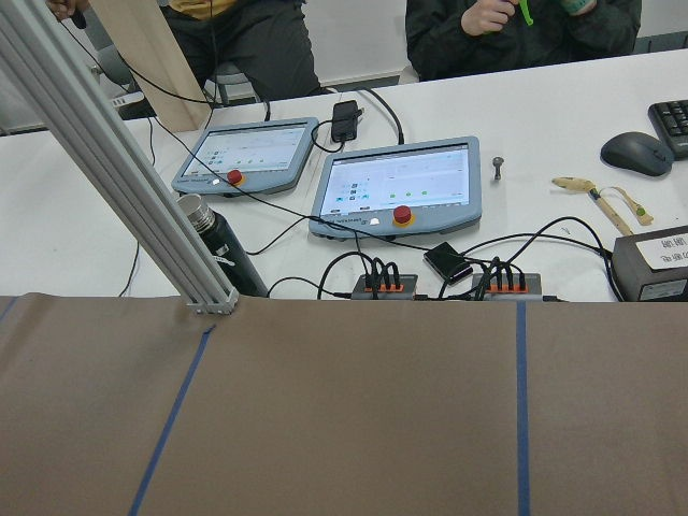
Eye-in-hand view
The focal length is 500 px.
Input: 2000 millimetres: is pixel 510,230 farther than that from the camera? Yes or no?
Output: No.
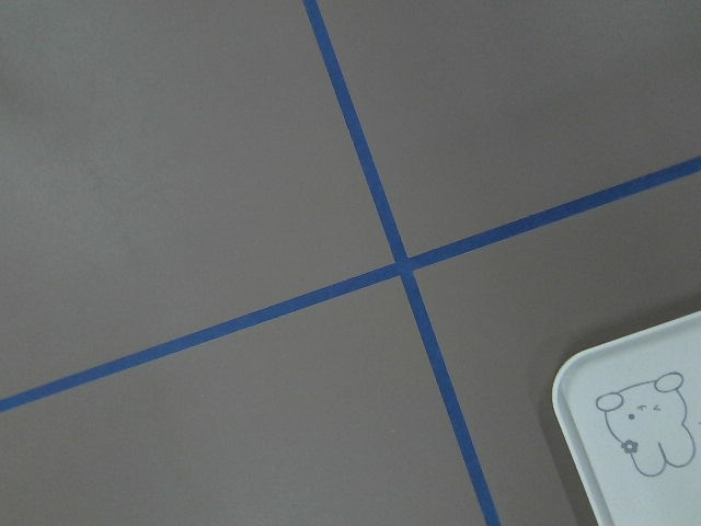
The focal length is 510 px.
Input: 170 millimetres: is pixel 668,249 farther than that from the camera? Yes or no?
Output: Yes.
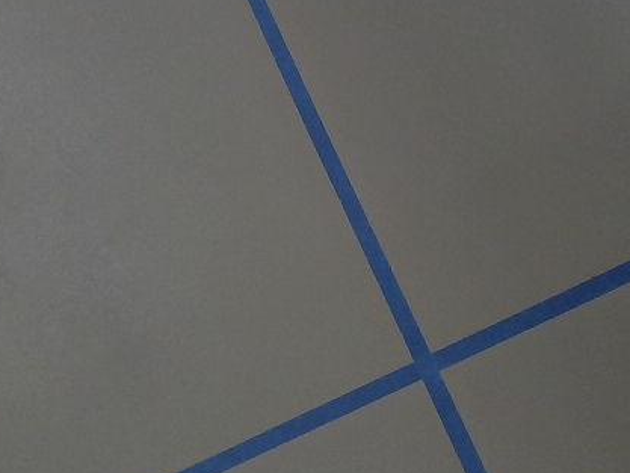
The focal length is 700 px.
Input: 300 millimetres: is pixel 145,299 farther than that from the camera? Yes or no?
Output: Yes.
